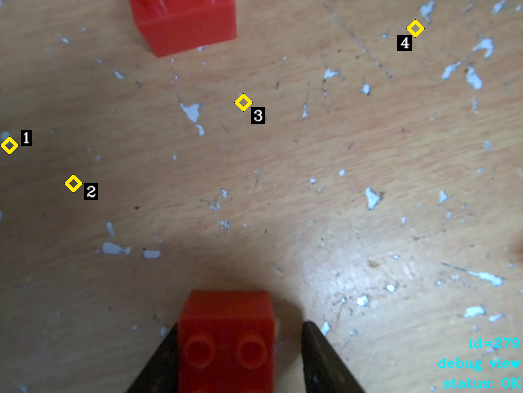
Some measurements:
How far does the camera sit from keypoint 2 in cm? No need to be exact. 9 cm
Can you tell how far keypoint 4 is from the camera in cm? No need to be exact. 10 cm
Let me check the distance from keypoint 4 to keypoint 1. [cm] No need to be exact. 16 cm
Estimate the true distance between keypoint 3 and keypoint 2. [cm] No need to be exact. 7 cm
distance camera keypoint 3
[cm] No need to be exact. 9 cm
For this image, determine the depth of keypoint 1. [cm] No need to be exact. 8 cm
